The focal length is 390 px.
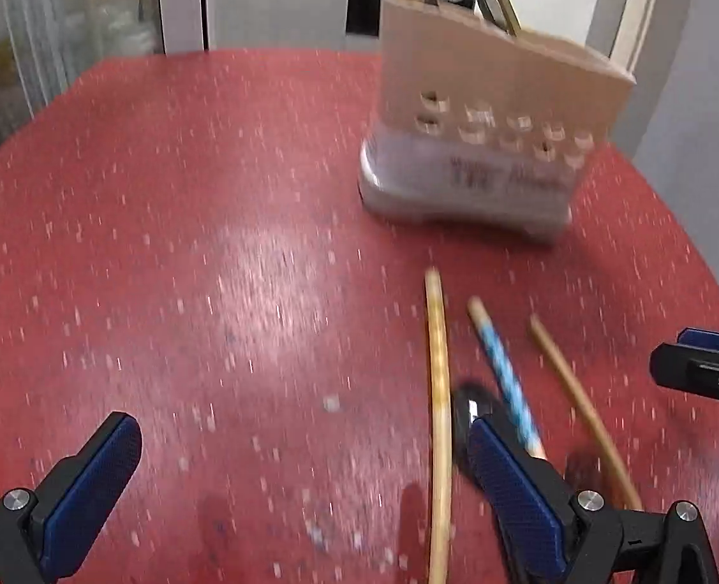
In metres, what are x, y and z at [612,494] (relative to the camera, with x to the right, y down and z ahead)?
(0.134, 0.099, 0.151)

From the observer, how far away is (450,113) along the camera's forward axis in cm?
19.2

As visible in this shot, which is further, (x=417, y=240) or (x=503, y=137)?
(x=417, y=240)

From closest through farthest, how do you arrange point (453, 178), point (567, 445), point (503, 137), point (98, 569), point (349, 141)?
1. point (98, 569)
2. point (567, 445)
3. point (503, 137)
4. point (453, 178)
5. point (349, 141)

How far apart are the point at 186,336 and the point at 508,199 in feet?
0.67

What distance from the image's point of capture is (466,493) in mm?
148

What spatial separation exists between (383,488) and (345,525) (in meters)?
0.02

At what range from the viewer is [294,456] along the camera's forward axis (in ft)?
0.49

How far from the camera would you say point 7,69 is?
1.525 feet

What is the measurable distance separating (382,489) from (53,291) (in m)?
0.21

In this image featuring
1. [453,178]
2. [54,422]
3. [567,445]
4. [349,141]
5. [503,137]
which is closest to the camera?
[54,422]

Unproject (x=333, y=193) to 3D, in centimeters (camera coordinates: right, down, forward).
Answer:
(-1.7, -6.7, 26.4)

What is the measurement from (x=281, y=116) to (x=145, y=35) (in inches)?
21.32

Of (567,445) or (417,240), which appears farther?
(417,240)

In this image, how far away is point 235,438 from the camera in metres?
0.15

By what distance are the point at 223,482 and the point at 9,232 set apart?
9.65 inches

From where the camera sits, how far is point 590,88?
0.17m

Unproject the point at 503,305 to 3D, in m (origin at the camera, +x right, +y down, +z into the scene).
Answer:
(0.085, 0.007, 0.220)

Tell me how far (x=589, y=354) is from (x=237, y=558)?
0.697 feet

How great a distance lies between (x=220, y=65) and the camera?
0.43 m

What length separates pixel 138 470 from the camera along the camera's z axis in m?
0.13

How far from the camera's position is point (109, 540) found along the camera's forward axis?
10.9cm
